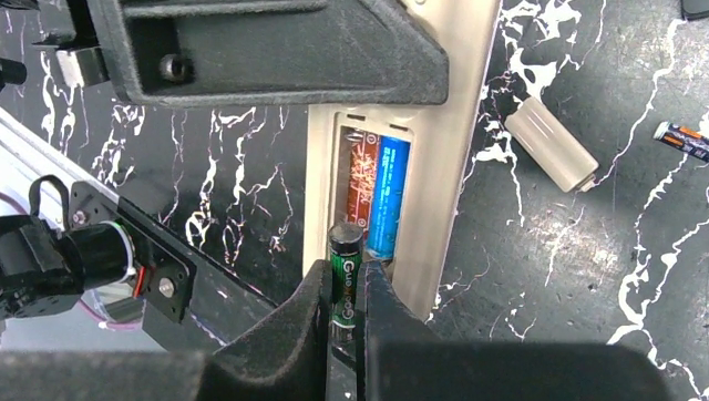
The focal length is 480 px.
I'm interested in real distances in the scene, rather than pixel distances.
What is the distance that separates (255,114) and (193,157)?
8.6cm

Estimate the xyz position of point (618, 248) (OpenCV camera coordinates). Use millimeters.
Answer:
(149, 27, 263)

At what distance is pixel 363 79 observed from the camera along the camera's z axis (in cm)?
12.0

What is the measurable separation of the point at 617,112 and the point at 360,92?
195mm

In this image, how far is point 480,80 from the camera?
0.122m

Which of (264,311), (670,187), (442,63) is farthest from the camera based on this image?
(264,311)

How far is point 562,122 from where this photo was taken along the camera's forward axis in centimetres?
26.9

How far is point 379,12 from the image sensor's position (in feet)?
0.364

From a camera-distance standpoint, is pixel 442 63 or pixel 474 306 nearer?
pixel 442 63

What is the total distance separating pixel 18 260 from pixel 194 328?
160mm

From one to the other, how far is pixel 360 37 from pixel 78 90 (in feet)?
1.652

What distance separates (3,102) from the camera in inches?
23.92

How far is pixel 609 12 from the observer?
249mm

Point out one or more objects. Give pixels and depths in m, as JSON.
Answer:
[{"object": "blue battery", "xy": [389, 196], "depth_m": 0.141}, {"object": "green battery", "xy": [343, 264], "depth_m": 0.136}, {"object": "loose battery", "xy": [699, 146], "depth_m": 0.230}]

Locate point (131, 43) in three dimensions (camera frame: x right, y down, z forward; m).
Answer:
(-0.054, -0.038, 0.120)

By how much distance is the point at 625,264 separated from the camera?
262mm

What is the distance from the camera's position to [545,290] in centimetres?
28.8

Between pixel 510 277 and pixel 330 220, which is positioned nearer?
pixel 330 220
